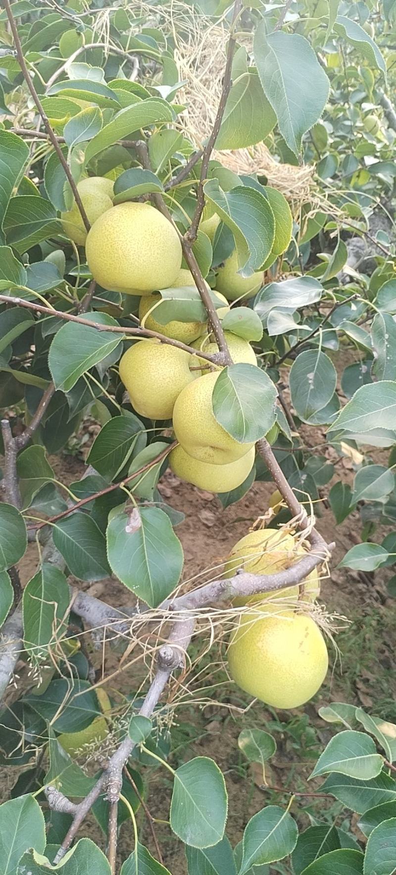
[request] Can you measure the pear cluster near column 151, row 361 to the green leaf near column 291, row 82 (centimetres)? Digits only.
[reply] 24.6
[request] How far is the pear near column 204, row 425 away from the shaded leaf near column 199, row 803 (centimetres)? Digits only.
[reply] 29.8
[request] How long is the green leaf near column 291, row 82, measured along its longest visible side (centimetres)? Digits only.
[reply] 9.8
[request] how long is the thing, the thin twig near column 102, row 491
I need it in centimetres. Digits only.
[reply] 16.4
